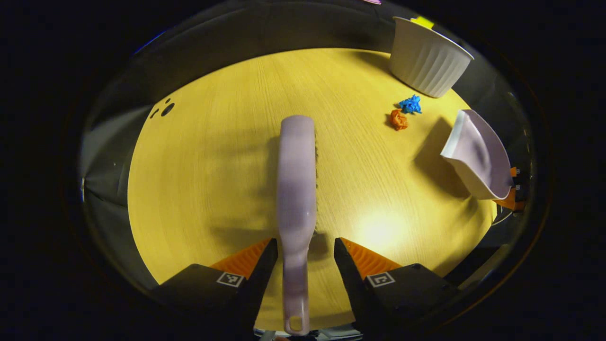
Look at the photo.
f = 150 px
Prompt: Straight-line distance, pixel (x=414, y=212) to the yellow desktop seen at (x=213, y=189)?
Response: About 26.6 centimetres.

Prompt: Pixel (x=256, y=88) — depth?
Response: About 22.3 centimetres.

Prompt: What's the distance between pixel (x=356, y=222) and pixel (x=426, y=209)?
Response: About 11.3 centimetres.

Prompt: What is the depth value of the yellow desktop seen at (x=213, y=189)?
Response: About 17.2 centimetres.

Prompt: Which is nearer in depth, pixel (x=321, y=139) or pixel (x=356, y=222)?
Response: Pixel (x=356, y=222).

